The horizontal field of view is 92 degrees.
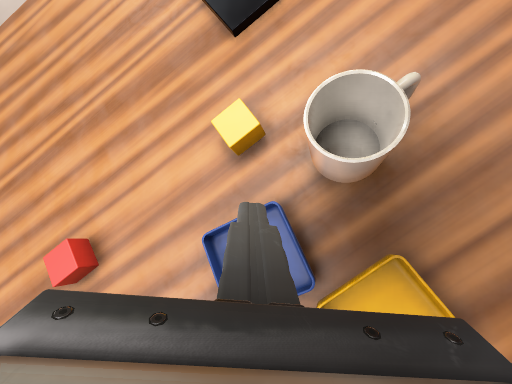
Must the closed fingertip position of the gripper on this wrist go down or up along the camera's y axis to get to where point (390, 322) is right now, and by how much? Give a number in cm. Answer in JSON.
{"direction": "down", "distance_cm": 1.9}

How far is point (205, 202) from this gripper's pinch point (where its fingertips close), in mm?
159

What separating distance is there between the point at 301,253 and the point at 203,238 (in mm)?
123

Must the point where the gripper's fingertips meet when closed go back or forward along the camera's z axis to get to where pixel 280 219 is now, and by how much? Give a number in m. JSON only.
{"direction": "forward", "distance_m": 0.108}

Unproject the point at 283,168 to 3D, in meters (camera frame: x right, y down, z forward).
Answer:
(0.037, -0.031, 0.330)

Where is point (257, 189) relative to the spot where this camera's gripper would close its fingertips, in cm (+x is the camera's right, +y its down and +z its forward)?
(0.6, -2.3, 12.7)

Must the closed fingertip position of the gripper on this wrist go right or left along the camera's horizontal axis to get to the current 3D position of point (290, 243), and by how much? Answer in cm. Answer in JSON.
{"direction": "right", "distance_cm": 4.7}

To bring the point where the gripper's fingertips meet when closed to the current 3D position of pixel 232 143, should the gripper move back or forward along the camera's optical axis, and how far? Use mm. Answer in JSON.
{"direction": "forward", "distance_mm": 109}

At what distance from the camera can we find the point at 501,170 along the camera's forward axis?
0.266 m

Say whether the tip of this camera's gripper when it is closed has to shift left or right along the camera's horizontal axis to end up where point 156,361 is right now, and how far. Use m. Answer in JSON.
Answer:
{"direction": "left", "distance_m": 0.018}

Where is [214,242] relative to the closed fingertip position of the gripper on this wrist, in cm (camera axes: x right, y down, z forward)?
(-5.2, 4.8, 12.5)

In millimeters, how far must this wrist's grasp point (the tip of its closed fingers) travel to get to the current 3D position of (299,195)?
127

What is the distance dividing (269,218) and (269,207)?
0.015 meters

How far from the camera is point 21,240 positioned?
0.430 meters

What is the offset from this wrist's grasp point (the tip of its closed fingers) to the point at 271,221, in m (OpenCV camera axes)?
(0.024, 0.018, 0.111)

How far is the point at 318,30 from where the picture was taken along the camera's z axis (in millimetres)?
353

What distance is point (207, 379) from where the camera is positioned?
51 mm

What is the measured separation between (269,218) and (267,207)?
0.68 inches

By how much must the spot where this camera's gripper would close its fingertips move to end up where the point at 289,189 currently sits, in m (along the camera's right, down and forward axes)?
(0.048, -0.023, 0.115)

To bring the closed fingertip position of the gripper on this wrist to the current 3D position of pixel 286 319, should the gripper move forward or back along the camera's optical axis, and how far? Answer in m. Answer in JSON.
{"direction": "back", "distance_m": 0.137}
